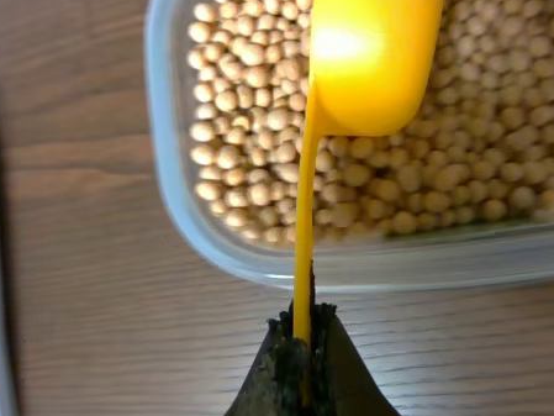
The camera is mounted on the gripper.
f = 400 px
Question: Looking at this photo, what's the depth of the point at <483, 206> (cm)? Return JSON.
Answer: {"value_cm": 11.7}

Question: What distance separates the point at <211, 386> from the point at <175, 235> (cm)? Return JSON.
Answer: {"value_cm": 7.6}

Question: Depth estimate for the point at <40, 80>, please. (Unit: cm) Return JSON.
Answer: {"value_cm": 23.4}

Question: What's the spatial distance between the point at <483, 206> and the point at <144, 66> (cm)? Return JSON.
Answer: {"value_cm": 17.8}

